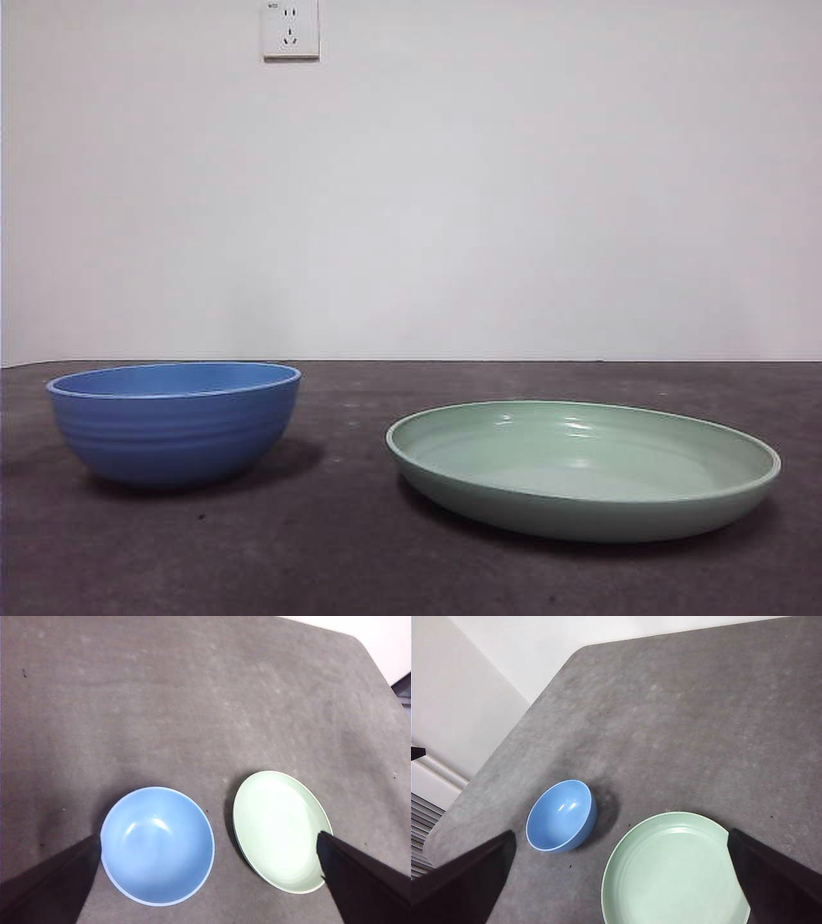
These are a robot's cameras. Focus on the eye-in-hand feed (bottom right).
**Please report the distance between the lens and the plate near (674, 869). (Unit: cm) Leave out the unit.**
40.3

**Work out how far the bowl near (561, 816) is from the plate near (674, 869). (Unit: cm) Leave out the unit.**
24.9

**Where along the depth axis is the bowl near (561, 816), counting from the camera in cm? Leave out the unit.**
55.8

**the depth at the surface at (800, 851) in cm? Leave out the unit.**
34.9

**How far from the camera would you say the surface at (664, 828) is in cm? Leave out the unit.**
43.9

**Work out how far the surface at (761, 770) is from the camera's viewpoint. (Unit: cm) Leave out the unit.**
43.5

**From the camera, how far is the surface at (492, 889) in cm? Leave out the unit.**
10.6

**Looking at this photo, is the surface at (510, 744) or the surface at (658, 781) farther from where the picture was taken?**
surface at (510, 744)

